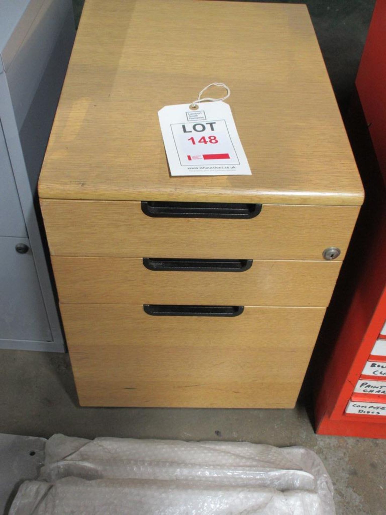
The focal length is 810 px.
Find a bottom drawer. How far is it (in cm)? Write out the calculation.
Position in the image: (190, 355)
Edges: (71, 355), (310, 355)
Size in pixels = 310 - 71 = 239 px
Physical size ~ 39.4 cm
Distance from the camera = focal length * physical size / size in pixels = 810 * 39.4 / 239 = 133.5 cm
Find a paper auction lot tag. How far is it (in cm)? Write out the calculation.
Position in the image: (202, 140)
Edges: (158, 113), (251, 172)
Size in pixels = sqrt((251 - 158)**2 + (172 - 113)**2) = 110 px
Physical size ~ 15.3 cm
Distance from the camera = focal length * physical size / size in pixels = 810 * 15.3 / 110 = 112.7 cm
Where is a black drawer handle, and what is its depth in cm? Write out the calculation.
Position in the image: (199, 209)
Edges: (142, 208), (260, 210)
Size in pixels = sqrt((260 - 142)**2 + (210 - 208)**2) = 118 px
Physical size ~ 16.1 cm
Distance from the camera = focal length * physical size / size in pixels = 810 * 16.1 / 118 = 110.5 cm
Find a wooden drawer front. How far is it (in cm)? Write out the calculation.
Position in the image: (195, 232)
Edges: (45, 227), (349, 235)
Size in pixels = sqrt((349 - 45)**2 + (235 - 227)**2) = 304 px
Physical size ~ 42.2 cm
Distance from the camera = focal length * physical size / size in pixels = 810 * 42.2 / 304 = 112.4 cm
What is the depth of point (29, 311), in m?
1.458
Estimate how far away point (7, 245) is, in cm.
132.6
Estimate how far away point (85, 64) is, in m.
1.231
